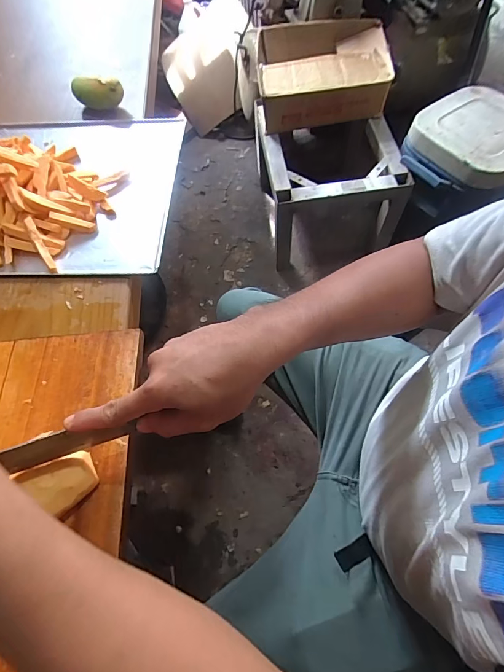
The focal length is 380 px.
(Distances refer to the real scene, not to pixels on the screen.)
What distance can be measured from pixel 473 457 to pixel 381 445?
0.15m

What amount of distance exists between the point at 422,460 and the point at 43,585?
0.31 meters

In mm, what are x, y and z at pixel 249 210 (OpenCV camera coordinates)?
(-10, -535, 1597)

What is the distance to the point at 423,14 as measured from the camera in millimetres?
1392

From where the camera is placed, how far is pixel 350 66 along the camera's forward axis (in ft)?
3.88

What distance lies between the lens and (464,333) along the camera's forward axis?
34.1 cm

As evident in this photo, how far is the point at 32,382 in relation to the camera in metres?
0.41

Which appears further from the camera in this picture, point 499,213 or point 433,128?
point 433,128

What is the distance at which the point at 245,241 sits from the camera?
1518 millimetres

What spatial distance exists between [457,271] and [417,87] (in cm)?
158.8

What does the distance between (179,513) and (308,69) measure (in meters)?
1.41

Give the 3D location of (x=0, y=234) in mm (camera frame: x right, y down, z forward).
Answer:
(-354, -143, 517)

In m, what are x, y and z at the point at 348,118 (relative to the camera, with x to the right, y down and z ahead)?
(0.319, -0.722, 1.239)

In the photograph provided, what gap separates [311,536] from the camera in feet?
1.82

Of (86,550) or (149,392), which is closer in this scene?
(86,550)

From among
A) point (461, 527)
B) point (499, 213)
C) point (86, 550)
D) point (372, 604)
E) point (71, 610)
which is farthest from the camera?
point (372, 604)

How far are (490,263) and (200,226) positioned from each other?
1.36 meters

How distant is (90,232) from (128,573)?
0.45 metres

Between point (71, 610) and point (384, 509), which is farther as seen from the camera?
point (384, 509)

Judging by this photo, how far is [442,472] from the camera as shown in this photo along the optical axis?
0.33 m

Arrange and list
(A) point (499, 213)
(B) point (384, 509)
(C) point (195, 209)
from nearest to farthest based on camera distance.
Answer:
(A) point (499, 213) → (B) point (384, 509) → (C) point (195, 209)

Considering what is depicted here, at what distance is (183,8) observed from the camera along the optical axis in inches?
84.88

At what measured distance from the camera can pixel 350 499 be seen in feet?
1.83
